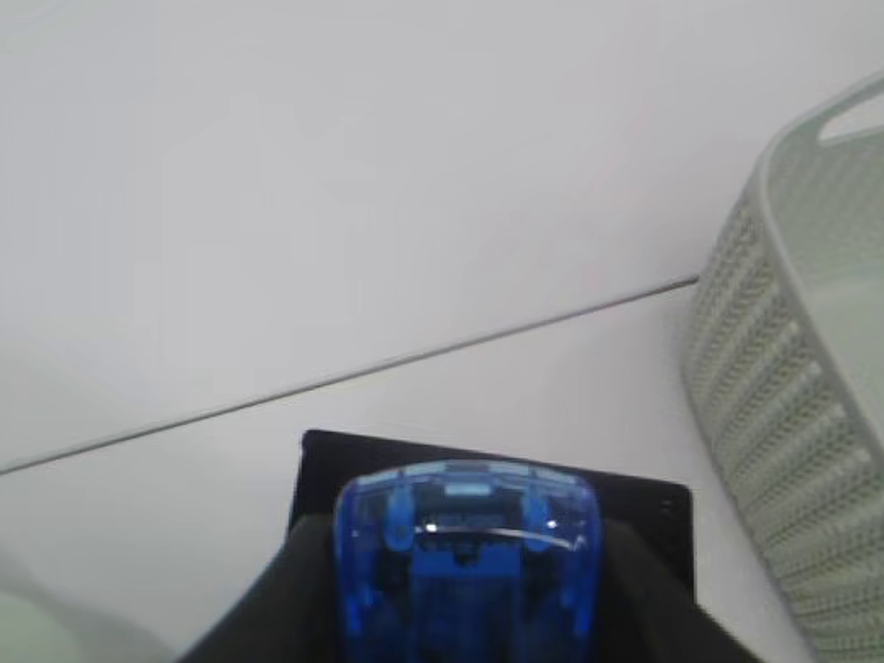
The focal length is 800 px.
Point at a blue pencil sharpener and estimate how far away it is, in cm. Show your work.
Location: (464, 599)
Edge pixels: (340, 602), (596, 602)
Span in pixels = 596 − 340 = 256 px
Real span ≈ 3.3 cm
Distance from the camera = focal length × real span ÷ span in pixels = 800 × 3.3 ÷ 256 = 10.3 cm
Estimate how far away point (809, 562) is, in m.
0.21
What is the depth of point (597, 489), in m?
0.14
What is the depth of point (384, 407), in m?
0.26
